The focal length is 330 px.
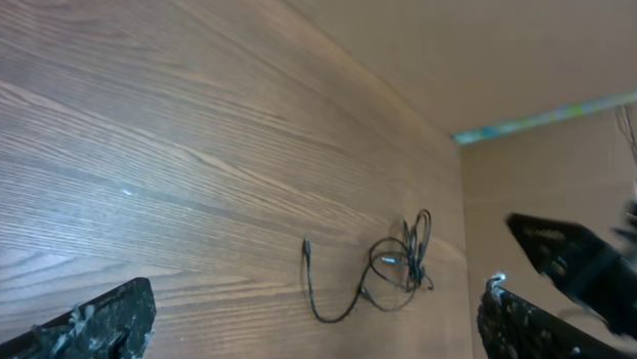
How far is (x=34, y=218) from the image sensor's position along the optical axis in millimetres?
336

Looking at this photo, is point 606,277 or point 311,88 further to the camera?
point 311,88

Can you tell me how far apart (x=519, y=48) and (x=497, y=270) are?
61.8 centimetres

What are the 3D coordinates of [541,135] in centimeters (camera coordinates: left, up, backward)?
(-68.0, 13.3, -100.5)

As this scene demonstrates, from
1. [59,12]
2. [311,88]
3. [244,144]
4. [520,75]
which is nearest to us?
[59,12]

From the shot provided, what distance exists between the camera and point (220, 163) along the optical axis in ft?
1.64

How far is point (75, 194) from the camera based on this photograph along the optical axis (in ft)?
1.20

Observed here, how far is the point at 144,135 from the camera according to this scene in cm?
42.9

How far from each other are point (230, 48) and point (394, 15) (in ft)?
1.17

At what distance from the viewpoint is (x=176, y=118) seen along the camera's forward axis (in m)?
0.46

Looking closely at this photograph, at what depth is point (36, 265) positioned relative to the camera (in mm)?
331

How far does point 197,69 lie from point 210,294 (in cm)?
32.8

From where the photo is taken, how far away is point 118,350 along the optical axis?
3.25 inches

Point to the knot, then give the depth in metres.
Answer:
(401, 264), 0.786 metres

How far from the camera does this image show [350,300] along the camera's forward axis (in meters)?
0.64

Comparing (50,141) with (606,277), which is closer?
(606,277)

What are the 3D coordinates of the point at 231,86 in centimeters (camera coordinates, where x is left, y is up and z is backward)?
(14.0, 15.0, -54.0)

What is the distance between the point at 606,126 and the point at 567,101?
0.397ft
